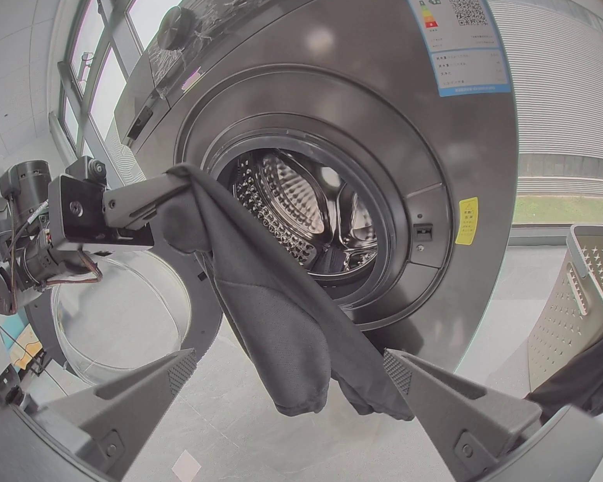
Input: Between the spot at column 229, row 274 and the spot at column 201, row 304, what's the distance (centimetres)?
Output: about 34 centimetres
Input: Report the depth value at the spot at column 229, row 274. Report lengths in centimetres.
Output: about 13 centimetres
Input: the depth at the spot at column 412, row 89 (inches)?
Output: about 5 inches
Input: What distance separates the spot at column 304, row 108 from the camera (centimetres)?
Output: about 19 centimetres
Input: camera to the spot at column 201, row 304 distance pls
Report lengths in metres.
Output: about 0.40 metres
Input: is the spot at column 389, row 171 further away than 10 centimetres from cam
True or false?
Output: true
